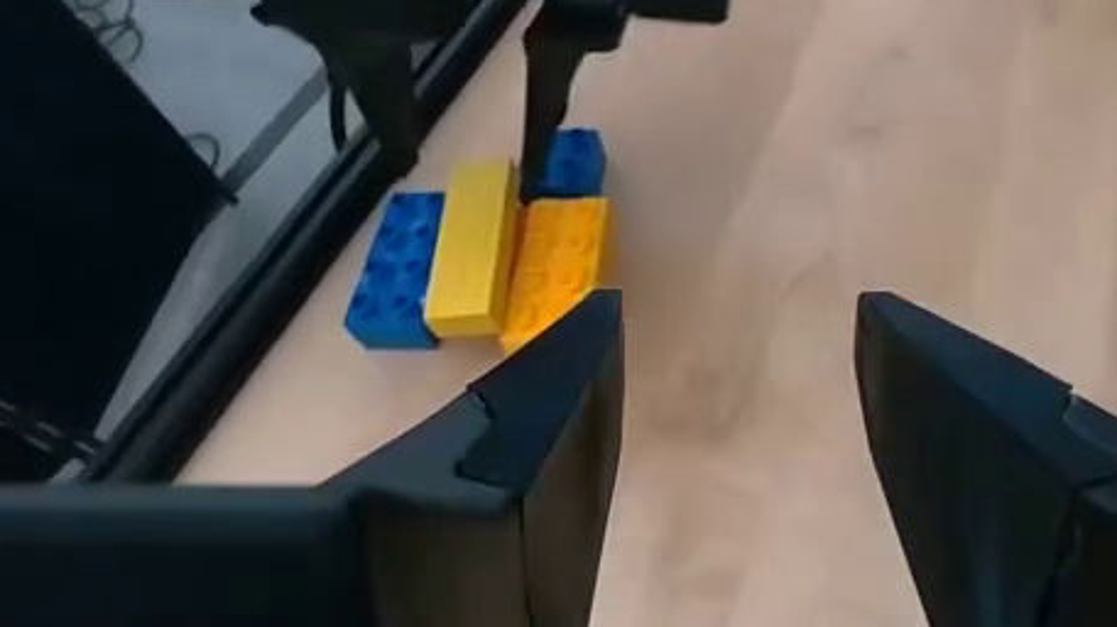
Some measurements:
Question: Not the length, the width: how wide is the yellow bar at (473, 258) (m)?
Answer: ~0.028 metres

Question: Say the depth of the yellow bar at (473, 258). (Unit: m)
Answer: ~0.282 metres

